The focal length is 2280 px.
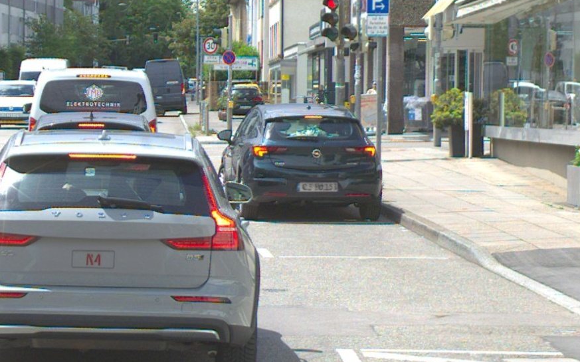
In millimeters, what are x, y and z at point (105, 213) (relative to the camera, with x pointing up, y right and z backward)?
(-180, -1026, -12612)

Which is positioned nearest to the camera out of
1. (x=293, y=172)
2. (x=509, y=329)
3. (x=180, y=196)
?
(x=180, y=196)

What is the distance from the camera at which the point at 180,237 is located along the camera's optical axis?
41.5 ft

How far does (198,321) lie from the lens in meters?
12.6

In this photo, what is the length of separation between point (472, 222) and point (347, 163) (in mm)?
2391

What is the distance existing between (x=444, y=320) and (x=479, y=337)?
1.01 m

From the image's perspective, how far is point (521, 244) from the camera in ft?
78.1

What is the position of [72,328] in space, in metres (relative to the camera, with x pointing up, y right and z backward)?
(-0.81, -1.21, -12.63)

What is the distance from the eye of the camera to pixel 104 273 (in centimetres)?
1258

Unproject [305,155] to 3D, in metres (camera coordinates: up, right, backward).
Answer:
(0.32, 0.20, -28.42)

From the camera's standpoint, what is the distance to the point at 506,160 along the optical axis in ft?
134

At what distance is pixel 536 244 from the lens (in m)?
23.8

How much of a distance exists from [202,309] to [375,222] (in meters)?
16.2

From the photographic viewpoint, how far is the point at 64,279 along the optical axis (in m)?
12.6

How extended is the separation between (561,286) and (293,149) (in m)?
8.44

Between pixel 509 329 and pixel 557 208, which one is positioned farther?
pixel 557 208

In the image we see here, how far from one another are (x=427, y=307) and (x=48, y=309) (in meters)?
6.62

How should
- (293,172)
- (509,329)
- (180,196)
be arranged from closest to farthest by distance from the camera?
1. (180,196)
2. (509,329)
3. (293,172)

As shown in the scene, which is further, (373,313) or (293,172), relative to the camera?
(293,172)

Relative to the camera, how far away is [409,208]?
2982cm

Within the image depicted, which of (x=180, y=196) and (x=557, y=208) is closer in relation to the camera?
(x=180, y=196)

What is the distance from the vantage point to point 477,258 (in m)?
23.6

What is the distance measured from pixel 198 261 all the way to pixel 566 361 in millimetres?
3685
